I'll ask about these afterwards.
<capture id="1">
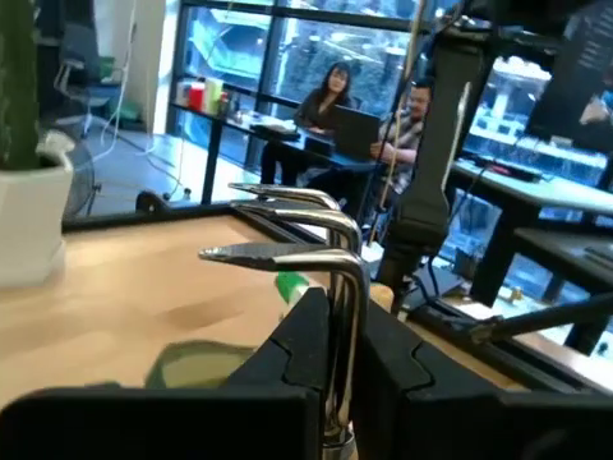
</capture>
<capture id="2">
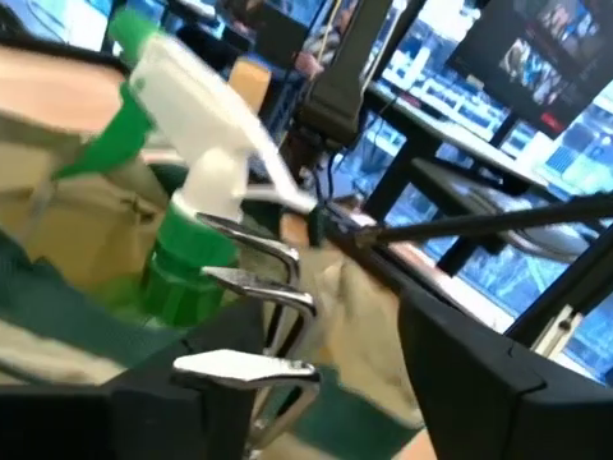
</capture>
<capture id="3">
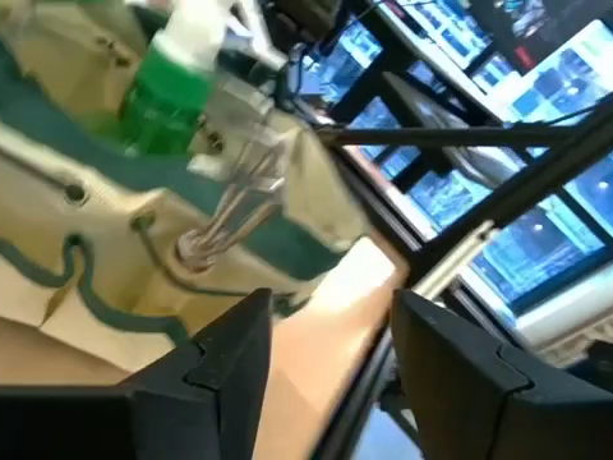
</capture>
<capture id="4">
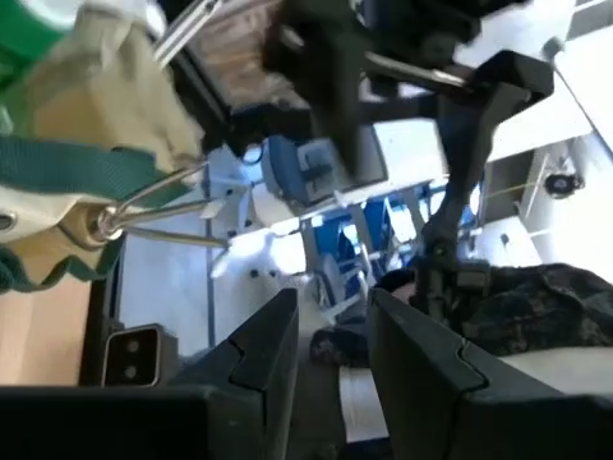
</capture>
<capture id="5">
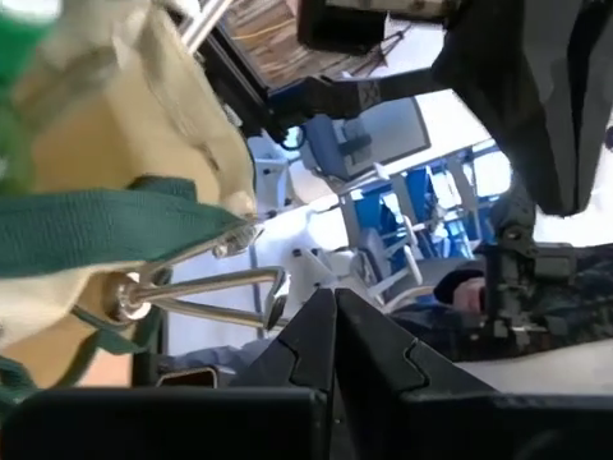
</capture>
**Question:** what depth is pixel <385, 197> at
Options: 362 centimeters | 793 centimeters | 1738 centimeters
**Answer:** 362 centimeters

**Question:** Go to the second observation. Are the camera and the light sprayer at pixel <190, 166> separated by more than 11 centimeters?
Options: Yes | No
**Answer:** Yes

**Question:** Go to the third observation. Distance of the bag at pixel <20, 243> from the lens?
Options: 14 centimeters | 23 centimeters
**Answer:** 14 centimeters

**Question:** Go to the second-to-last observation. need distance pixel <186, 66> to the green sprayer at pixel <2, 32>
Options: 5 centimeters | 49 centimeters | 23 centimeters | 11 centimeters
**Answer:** 49 centimeters

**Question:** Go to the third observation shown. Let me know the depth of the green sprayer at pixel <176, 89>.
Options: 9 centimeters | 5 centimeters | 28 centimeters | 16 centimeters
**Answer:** 16 centimeters

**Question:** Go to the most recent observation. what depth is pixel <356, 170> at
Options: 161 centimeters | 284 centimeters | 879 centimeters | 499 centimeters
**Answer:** 284 centimeters

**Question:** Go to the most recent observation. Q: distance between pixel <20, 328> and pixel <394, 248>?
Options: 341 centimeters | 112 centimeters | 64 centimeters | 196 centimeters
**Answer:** 341 centimeters

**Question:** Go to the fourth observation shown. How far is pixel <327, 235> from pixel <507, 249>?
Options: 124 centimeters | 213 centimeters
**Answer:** 213 centimeters

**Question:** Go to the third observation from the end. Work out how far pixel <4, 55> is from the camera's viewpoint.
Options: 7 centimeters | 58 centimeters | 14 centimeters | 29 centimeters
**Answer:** 14 centimeters

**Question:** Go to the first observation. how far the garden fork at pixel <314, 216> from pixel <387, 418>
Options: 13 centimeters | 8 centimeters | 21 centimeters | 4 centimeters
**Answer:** 4 centimeters

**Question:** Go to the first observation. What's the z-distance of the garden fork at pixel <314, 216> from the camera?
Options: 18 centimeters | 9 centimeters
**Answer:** 9 centimeters

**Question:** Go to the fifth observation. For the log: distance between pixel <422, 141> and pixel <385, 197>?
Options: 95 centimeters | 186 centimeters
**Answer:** 95 centimeters

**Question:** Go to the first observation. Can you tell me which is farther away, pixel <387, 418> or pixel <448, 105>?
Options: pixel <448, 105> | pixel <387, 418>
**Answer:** pixel <448, 105>

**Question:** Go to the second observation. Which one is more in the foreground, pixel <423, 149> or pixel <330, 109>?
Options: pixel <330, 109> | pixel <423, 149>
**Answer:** pixel <330, 109>

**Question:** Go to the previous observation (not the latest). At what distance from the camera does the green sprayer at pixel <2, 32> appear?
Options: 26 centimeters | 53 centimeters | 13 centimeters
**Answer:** 13 centimeters

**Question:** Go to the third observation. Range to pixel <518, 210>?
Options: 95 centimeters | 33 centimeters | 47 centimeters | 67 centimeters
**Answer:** 47 centimeters

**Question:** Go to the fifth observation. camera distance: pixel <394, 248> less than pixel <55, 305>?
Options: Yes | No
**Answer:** No

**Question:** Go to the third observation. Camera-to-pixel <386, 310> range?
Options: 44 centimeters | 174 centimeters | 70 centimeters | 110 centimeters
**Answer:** 44 centimeters

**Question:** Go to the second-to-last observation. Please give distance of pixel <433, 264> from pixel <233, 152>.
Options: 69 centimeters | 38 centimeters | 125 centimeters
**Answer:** 38 centimeters

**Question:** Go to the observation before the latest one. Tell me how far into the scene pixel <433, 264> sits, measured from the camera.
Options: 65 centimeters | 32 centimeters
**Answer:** 65 centimeters

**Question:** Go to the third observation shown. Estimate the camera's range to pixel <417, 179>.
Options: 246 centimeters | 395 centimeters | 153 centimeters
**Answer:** 153 centimeters

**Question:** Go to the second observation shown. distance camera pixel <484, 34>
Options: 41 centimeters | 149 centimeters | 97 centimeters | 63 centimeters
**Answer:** 97 centimeters

